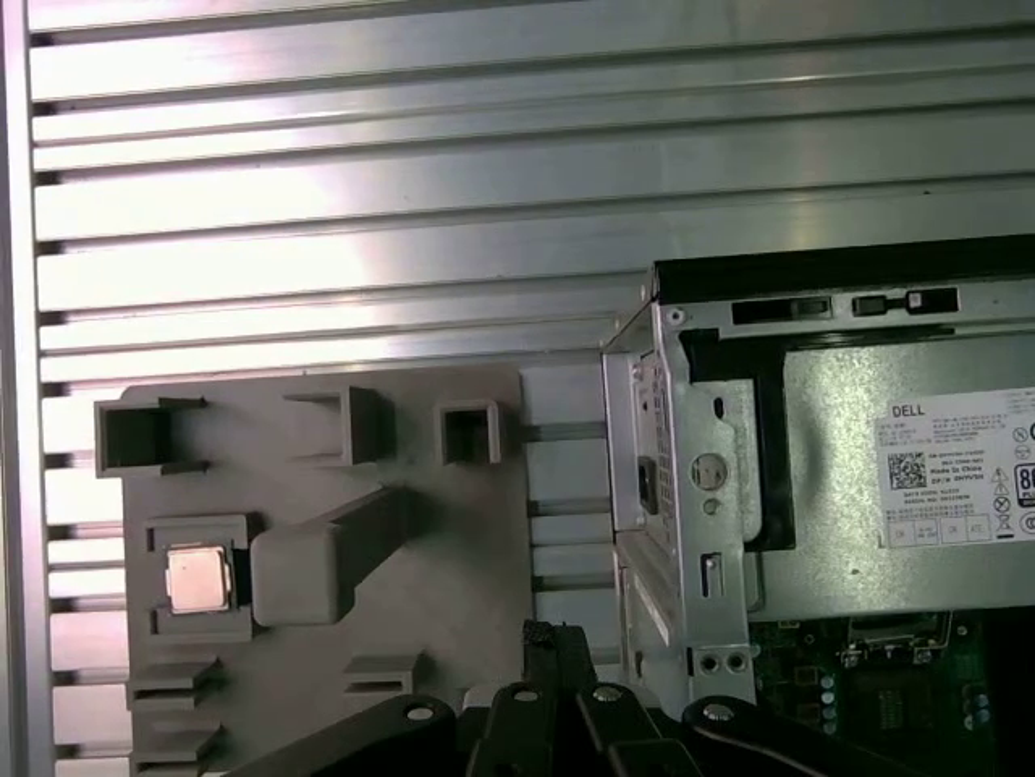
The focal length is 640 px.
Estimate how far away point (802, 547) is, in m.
0.179
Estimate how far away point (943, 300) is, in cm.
17.1
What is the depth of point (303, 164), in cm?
35.3
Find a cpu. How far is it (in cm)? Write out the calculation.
Position in the image: (198, 578)
Edges: (197, 548), (201, 613)
Size in the image = sqrt((201 - 197)^2 + (613 - 548)^2) = 65 px
Real size ≈ 3.3 cm
Distance from the camera = focal length * real size / size in the image = 640 * 3.3 / 65 = 32.5 cm
